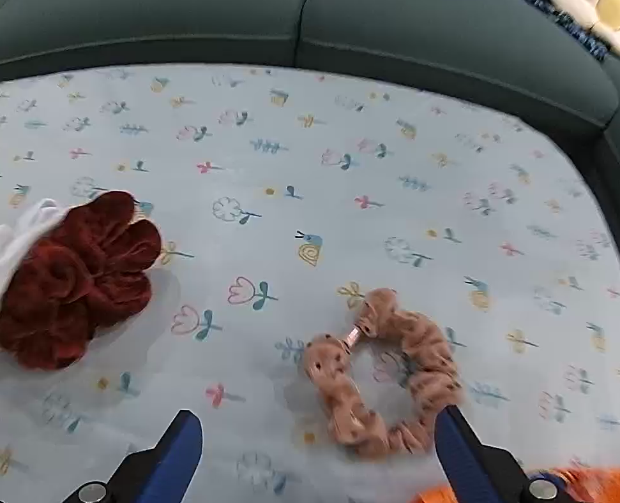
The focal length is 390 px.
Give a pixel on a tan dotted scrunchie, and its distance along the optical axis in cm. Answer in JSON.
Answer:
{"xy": [385, 378], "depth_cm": 17.3}

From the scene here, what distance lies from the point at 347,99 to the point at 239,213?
14.0cm

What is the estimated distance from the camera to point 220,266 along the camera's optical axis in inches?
7.65

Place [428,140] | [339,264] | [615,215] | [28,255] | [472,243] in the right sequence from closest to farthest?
[28,255] < [339,264] < [472,243] < [428,140] < [615,215]

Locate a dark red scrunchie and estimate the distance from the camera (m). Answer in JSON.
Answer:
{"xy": [78, 282], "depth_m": 0.139}

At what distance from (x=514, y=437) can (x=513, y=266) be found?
10.6 centimetres

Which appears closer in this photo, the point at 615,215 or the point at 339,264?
the point at 339,264

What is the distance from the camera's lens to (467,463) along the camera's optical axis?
0.083 meters

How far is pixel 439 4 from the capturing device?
599 millimetres

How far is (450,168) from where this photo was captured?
0.857ft

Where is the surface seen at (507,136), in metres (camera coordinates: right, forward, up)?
(0.169, 0.302, 0.105)

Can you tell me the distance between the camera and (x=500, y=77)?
62.9 cm

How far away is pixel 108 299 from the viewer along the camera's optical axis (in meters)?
0.158

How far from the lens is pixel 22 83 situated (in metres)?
0.276

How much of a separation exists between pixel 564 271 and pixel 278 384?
0.664 feet

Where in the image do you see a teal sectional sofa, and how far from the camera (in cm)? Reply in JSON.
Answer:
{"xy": [302, 14], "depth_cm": 59.2}

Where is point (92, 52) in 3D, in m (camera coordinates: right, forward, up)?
(-0.391, 0.576, 0.380)

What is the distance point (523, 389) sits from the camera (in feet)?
0.581

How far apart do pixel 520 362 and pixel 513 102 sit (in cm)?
67.5

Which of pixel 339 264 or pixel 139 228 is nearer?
pixel 139 228
